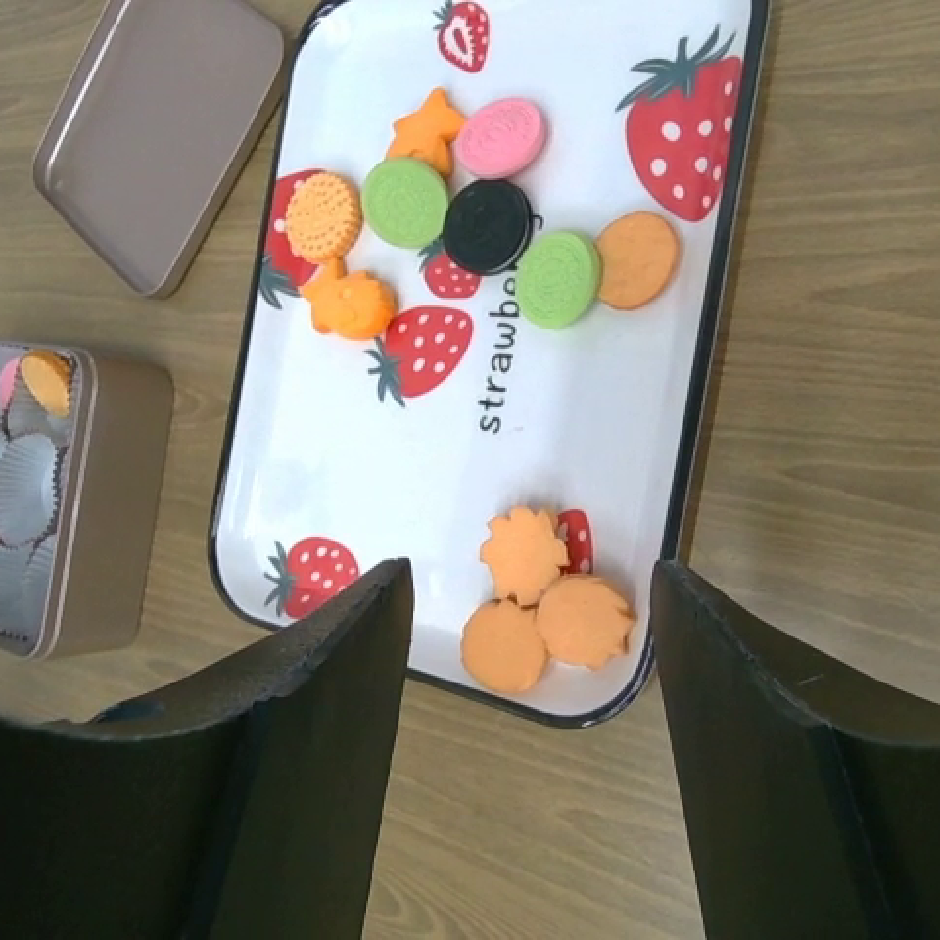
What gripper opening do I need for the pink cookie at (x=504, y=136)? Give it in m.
around 0.042 m
